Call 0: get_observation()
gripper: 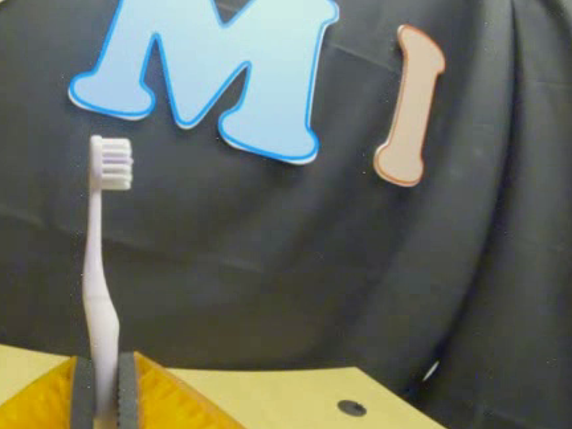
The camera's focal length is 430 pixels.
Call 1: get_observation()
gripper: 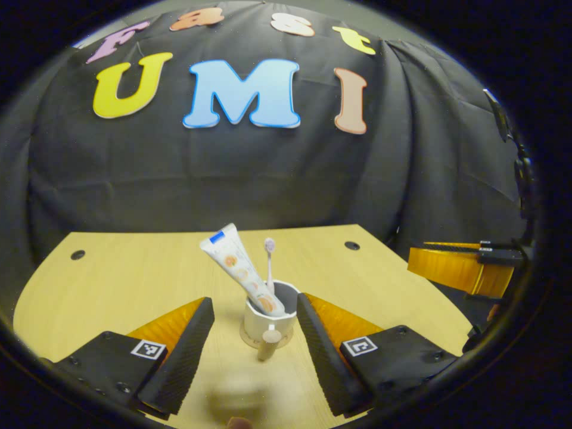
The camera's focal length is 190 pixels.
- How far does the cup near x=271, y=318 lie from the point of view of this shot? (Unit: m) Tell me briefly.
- Depth: 0.193 m.
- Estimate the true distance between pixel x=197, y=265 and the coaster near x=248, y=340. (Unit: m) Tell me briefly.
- Around 0.233 m, point to point.
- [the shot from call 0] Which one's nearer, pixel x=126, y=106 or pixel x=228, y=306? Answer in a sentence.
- The closer one is pixel x=126, y=106.
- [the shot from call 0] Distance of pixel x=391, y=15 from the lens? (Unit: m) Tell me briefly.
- Around 0.698 m.
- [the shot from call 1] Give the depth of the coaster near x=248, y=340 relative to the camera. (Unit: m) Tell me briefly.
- About 0.219 m from the camera.
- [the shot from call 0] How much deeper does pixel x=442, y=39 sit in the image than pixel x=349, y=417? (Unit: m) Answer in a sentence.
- It's 0.176 m deeper.
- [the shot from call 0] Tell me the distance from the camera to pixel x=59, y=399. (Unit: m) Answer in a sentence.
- I'd say 0.087 m.
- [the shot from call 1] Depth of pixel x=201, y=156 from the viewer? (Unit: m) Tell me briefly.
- Roughly 0.464 m from the viewpoint.
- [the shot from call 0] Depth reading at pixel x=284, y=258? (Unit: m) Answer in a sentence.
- That's 0.650 m.
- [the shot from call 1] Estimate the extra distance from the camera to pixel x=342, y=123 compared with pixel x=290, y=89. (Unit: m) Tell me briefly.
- Estimated 0.088 m.
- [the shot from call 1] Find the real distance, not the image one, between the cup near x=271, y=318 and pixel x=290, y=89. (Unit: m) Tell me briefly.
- 0.598 m
